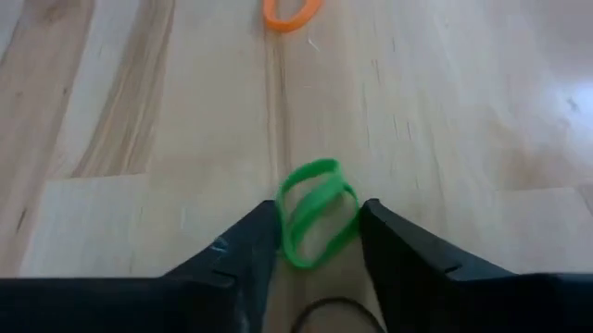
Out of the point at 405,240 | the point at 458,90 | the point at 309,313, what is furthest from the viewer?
the point at 458,90

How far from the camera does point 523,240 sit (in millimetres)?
101

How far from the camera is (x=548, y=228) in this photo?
0.335 feet

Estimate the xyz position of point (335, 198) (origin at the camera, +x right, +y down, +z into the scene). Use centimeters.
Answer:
(1.5, 1.2, 10.9)

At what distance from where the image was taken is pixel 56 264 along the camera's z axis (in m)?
0.105

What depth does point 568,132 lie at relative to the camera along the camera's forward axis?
0.381 ft

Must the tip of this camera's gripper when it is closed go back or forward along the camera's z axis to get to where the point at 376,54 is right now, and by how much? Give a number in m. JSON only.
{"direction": "forward", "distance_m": 0.026}

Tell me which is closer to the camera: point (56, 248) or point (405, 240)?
point (405, 240)

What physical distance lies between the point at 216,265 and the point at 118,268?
0.207 feet

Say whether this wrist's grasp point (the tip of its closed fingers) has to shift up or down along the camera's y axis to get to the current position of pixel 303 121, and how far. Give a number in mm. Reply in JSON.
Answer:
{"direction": "up", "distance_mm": 36}

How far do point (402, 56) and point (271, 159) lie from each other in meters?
0.076

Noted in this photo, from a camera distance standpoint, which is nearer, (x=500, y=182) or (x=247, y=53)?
(x=500, y=182)

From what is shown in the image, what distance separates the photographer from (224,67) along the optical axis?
0.445ft

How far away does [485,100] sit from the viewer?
0.123m

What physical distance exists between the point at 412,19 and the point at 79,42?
0.162m

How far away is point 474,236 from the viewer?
102 mm

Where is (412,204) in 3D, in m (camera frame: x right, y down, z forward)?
(0.042, 0.014, 0.107)

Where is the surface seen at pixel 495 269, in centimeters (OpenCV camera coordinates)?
(4.1, 2.2, 6.2)

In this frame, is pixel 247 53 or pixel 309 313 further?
pixel 247 53

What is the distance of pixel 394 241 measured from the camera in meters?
0.078

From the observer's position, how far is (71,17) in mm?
153

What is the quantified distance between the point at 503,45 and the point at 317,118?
0.092 metres

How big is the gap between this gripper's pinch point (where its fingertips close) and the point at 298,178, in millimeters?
17

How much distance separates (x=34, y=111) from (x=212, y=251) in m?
0.122

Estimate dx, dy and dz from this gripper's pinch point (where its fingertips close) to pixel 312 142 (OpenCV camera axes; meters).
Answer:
(-0.004, -0.028, 0.010)

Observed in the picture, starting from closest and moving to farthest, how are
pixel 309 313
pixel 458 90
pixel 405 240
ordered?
pixel 405 240 < pixel 309 313 < pixel 458 90

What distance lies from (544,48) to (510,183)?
0.071 m
